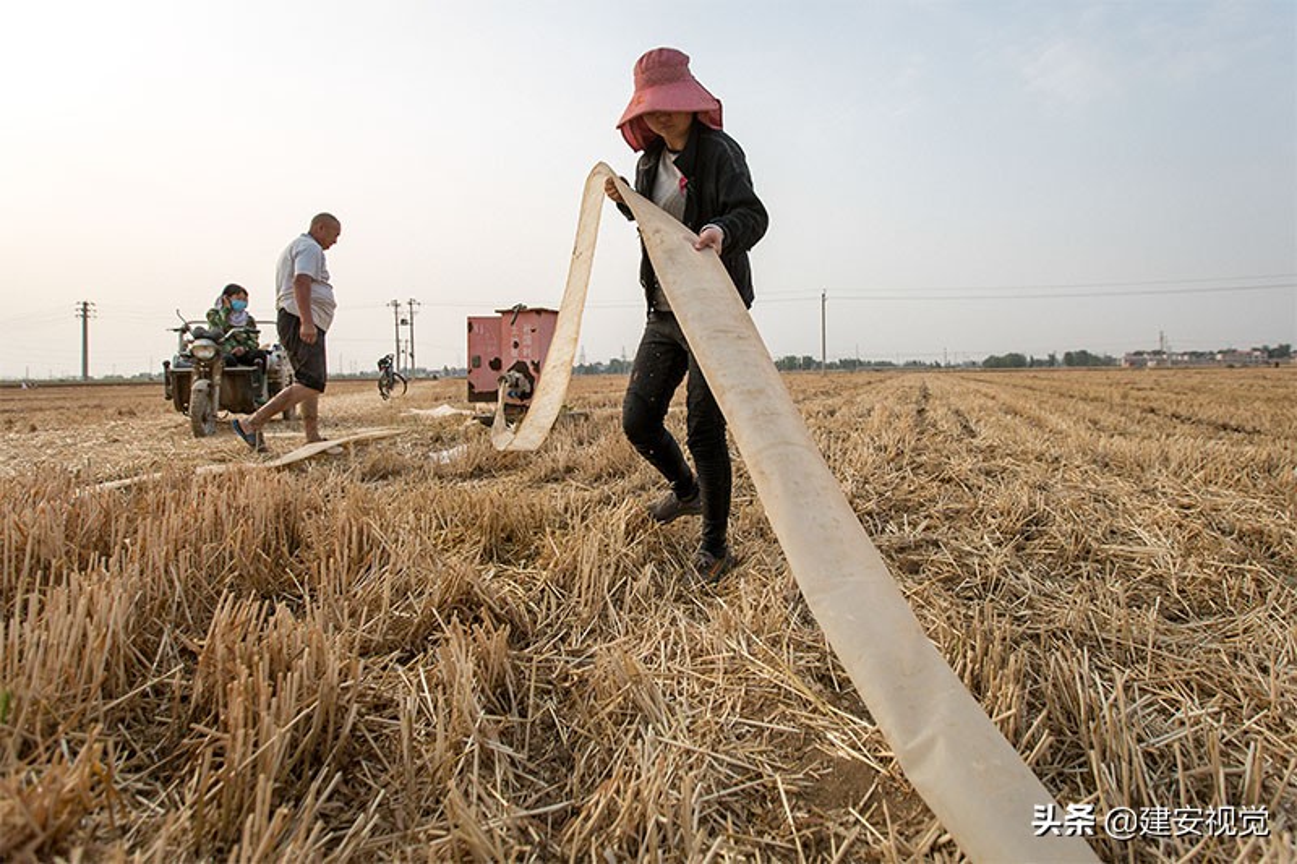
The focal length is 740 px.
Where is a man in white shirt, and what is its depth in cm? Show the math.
Pixel: (300, 329)
Opposite edges: (263, 451), (321, 213)
Apparent size = sqrt((321 - 263)^2 + (451 - 213)^2) = 245 px
Physical size: about 153.4 cm
Distance = focal length * physical size / apparent size = 740 * 153.4 / 245 = 463.3 cm
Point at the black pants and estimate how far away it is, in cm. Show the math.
Pixel: (699, 422)
Opposite edges: (650, 315), (722, 548)
Apparent size = sqrt((722 - 650)^2 + (548 - 315)^2) = 244 px
Physical size: about 82.6 cm
Distance = focal length * physical size / apparent size = 740 * 82.6 / 244 = 250.5 cm
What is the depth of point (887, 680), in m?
1.320
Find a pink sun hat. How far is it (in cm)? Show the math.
Pixel: (665, 96)
Opposite edges: (618, 128), (693, 75)
Apparent size = sqrt((693 - 618)^2 + (128 - 75)^2) = 92 px
Physical size: about 28.2 cm
Distance = focal length * physical size / apparent size = 740 * 28.2 / 92 = 226.8 cm
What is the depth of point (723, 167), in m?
2.262
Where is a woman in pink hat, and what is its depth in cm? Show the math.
Pixel: (663, 350)
Opposite edges: (683, 54), (707, 579)
Apparent size = sqrt((707 - 683)^2 + (579 - 54)^2) = 526 px
Physical size: about 167.5 cm
Distance = focal length * physical size / apparent size = 740 * 167.5 / 526 = 235.6 cm
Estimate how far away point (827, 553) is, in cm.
144.7
